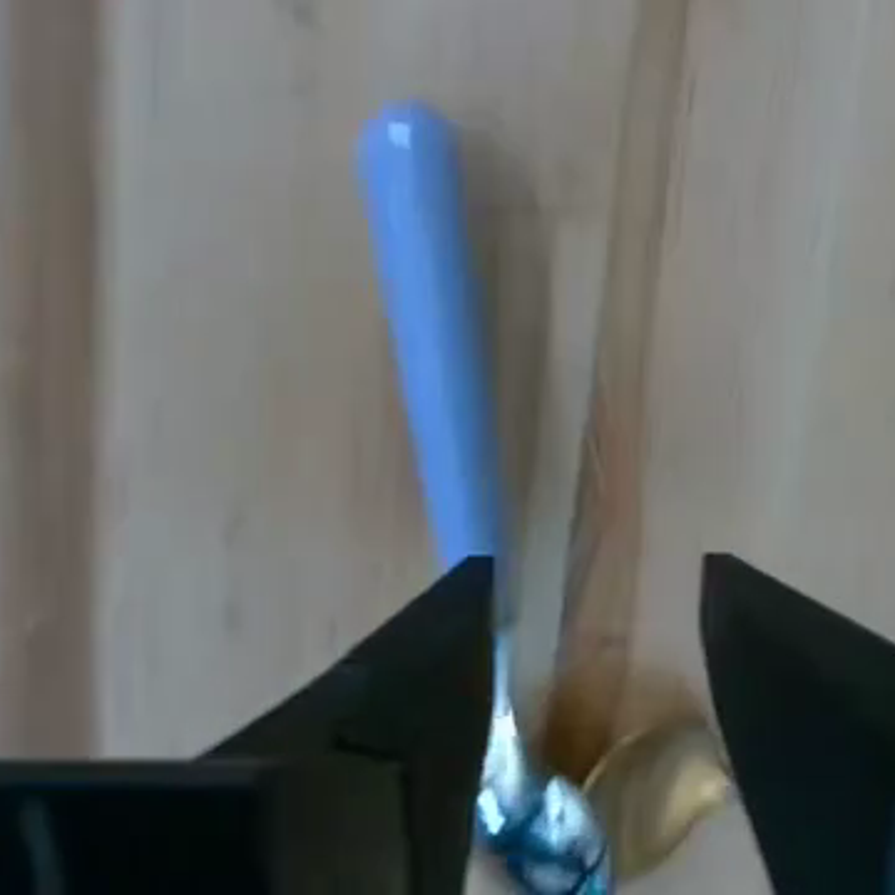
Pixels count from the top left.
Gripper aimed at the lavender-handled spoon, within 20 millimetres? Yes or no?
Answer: No
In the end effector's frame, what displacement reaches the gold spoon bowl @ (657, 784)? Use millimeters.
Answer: Right 16 millimetres; down 68 millimetres; forward 39 millimetres
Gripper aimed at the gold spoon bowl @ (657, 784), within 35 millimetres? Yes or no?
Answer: No
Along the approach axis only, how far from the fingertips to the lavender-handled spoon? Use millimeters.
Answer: 32 millimetres
